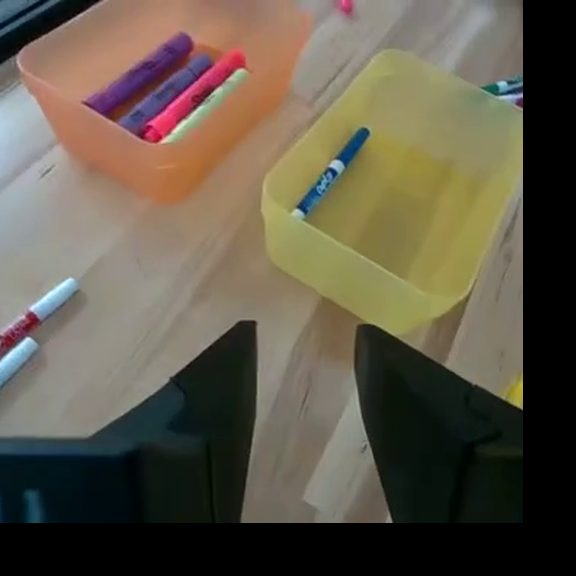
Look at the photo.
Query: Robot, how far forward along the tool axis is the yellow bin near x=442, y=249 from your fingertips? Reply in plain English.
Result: It's 0.226 m.
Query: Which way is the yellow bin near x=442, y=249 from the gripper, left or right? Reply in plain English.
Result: Right!
